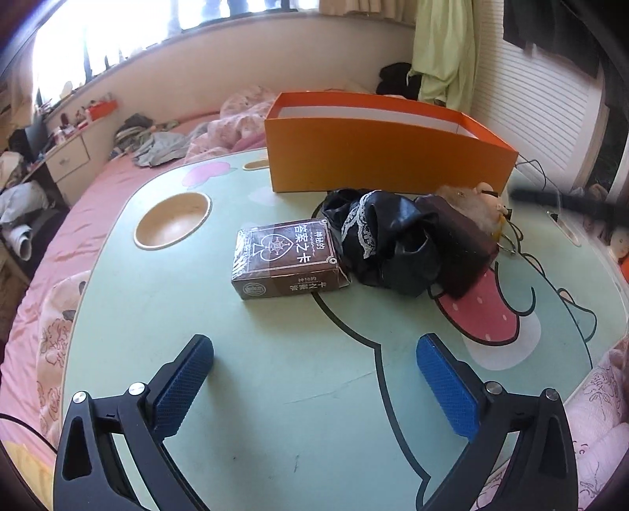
**For the brown card box @ (x=291, y=258), is its width over 0.07 metres?**
No

**Could you estimate how far the brown card box @ (x=291, y=258) is from the camera (m)?**
0.123 metres

**Not the pixel distance, the real one: how far is the brown card box @ (x=291, y=258) from the orange box @ (x=326, y=140) (m)?**
0.096 metres

